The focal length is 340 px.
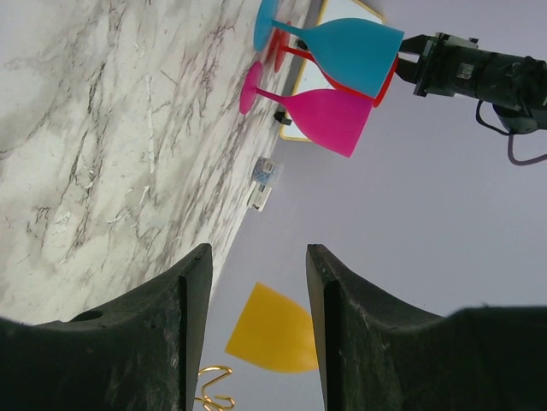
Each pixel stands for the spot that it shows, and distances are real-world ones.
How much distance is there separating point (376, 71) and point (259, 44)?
15.5 centimetres

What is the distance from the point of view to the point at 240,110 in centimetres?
46.7

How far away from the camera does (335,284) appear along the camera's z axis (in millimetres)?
95

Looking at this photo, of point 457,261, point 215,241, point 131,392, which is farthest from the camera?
point 457,261

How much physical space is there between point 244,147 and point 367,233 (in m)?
0.422

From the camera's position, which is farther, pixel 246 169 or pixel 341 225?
pixel 341 225

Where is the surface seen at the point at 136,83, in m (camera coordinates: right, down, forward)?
(-0.094, -0.084, 0.227)

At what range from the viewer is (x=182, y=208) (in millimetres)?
401

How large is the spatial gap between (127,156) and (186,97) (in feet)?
0.284

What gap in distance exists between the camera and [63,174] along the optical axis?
19.5 centimetres

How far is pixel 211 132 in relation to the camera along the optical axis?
0.394m

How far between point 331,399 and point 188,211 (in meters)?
0.354

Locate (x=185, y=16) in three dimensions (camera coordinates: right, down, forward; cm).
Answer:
(-6.8, -14.3, 25.0)

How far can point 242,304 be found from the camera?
84.6cm

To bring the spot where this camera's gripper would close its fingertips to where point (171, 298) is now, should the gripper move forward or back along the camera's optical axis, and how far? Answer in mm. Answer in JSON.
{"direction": "back", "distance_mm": 62}

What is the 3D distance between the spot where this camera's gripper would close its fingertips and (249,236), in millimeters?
714

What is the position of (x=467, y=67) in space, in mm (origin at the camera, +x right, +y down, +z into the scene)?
(246, -178, 425)

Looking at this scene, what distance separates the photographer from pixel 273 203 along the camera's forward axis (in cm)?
86.1

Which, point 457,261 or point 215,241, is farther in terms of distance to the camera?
point 457,261

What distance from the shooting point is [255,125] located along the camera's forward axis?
58.8 cm

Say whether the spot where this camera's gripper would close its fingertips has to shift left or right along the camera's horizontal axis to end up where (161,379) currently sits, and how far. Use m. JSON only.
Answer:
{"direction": "left", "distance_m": 0.020}

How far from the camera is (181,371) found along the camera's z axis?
0.310ft

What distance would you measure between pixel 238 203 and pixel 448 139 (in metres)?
0.552

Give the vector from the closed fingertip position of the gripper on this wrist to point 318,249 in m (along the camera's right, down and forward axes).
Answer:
(0.024, -0.002, -0.016)

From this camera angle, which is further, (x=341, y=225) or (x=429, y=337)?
(x=341, y=225)

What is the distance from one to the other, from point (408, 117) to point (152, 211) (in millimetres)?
732

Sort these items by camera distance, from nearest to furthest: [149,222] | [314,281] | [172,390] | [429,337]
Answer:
[429,337] < [172,390] < [314,281] < [149,222]
